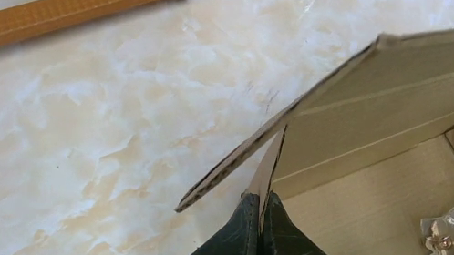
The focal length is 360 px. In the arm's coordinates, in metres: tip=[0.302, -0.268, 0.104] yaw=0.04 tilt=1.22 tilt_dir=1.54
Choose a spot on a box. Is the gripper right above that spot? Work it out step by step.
Box: at (341, 178)
Going straight down, the gripper lands at: (238, 230)
Offset right in the picture ≈ 0.071 m
Offset up in the picture ≈ 0.036 m
Picture right, in the arm's axes = (cos(yaw), sin(yaw)) = (cos(0.04), sin(0.04)) = (0.999, 0.040)
Picture up, in the arm's axes = (-sin(yaw), cos(yaw)) = (-0.040, 0.999)
Move = offset right * picture right + offset up * picture up = 0.071 * (0.999, 0.040) + 0.036 * (-0.040, 0.999) = (0.069, 0.039) m
Goal = tip + move = (0.302, -0.268) + (0.069, 0.039) = (0.371, -0.229) m
Distance to move = sqrt(0.069^2 + 0.039^2) = 0.079 m
Lined up (within 0.02 m)? 0.079 >= 0.02, so no
